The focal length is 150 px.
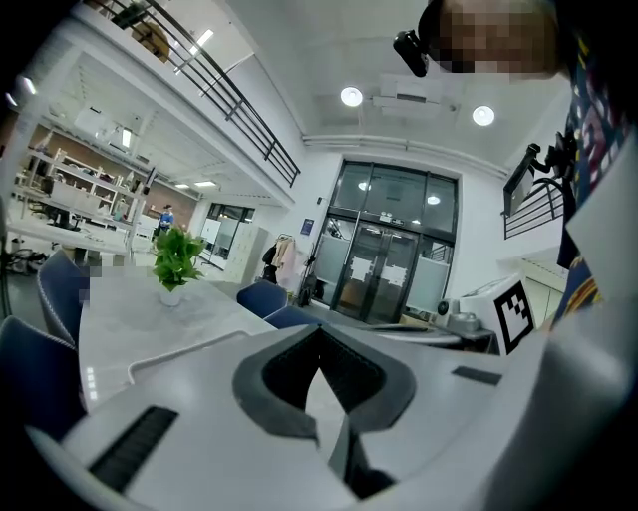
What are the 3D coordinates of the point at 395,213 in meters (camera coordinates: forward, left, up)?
(3.721, -2.047, 1.024)

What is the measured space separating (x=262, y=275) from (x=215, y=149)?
2.860 meters

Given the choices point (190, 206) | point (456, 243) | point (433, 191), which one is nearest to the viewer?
point (456, 243)

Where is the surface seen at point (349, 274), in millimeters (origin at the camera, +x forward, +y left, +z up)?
(3816, -789, -616)

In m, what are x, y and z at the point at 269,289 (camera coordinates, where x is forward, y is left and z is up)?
(1.070, 0.366, -0.289)

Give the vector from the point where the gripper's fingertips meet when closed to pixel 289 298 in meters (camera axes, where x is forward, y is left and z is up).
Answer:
(3.381, 0.714, -1.097)

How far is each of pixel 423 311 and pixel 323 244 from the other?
312.1 cm

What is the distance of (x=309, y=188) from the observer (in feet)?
14.065

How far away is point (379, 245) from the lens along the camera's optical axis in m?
3.702

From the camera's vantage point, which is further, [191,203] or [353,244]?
[191,203]

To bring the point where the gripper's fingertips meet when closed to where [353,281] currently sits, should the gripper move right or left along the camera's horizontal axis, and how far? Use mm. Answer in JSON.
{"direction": "right", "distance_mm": 874}

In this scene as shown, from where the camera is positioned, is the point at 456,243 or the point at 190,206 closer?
the point at 456,243

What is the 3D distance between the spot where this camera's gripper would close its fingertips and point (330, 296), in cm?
394.1

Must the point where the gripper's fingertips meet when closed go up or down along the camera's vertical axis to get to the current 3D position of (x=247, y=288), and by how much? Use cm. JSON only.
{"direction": "down", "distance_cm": 23.9}

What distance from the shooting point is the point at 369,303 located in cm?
352.5

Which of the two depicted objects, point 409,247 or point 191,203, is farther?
point 191,203

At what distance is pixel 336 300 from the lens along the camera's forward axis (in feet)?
12.448

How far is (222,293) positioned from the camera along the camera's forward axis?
0.781 m

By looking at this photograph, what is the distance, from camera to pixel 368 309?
11.492 feet

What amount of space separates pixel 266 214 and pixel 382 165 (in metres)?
3.935

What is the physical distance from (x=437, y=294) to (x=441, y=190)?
289.4 centimetres

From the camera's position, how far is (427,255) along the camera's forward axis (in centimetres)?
329.4

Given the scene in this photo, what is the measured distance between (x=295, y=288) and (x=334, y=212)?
2355 mm

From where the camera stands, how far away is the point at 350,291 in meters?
3.732

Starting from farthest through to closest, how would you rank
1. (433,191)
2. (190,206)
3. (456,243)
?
(190,206) → (433,191) → (456,243)

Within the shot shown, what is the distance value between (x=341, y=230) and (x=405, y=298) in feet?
7.974

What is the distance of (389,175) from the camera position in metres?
3.962
